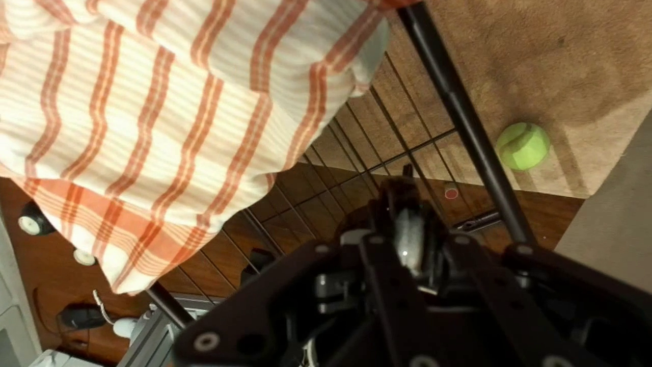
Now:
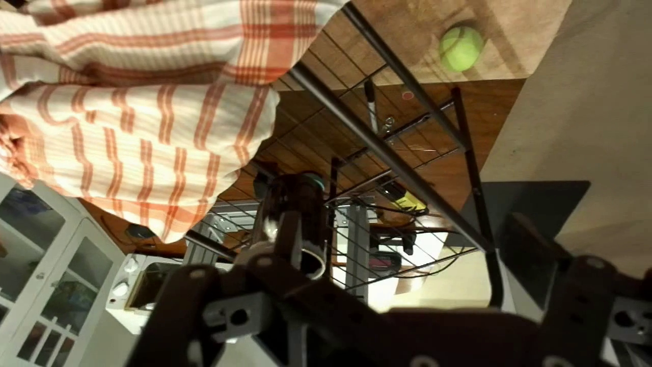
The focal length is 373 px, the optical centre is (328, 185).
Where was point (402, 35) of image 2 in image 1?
hidden
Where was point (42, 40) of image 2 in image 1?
out of view
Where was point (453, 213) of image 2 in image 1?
hidden
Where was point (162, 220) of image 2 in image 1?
[126, 251]
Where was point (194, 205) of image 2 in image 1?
[188, 225]
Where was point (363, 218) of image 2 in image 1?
hidden
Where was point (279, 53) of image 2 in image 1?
out of view
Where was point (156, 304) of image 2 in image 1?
on the gripper
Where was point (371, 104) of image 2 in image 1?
hidden
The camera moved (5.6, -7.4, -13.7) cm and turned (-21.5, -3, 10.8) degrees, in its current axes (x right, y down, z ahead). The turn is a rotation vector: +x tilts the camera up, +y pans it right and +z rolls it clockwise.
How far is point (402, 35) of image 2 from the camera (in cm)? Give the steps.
Match in image 1: hidden, so can't triangulate
Estimated depth ~ 57.6 cm
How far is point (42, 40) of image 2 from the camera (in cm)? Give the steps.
Match in image 1: out of view, so can't triangulate
Estimated depth ~ 25.8 cm
